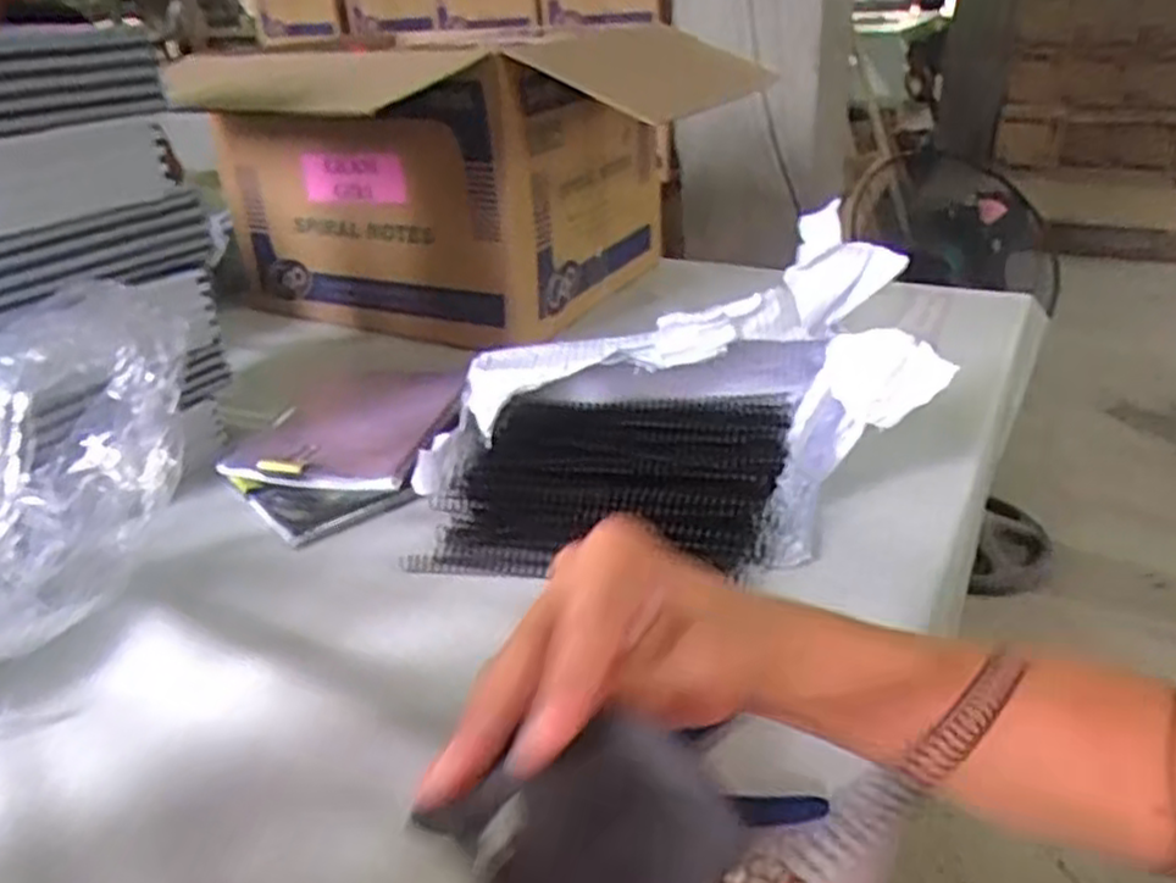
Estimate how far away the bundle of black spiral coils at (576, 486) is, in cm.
64.2
